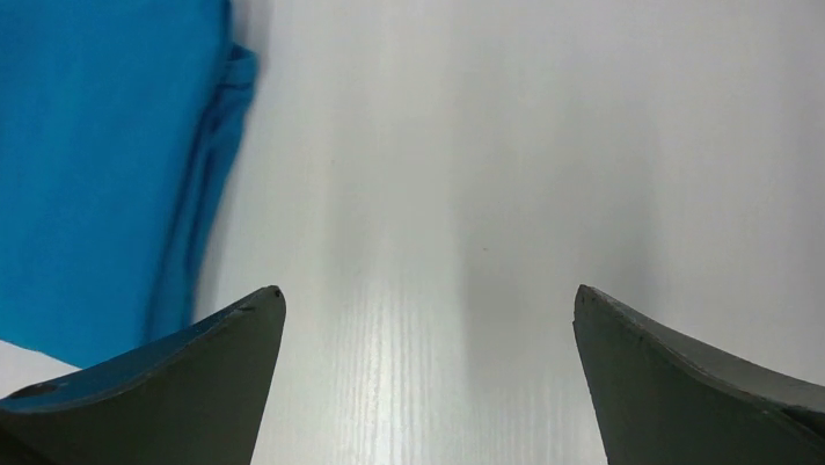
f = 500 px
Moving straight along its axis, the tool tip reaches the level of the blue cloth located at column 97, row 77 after 17.8 centimetres.
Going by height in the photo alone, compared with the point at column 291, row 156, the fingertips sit lower.
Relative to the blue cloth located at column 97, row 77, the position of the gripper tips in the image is lower.
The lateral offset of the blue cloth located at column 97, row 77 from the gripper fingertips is 19.6 centimetres left.
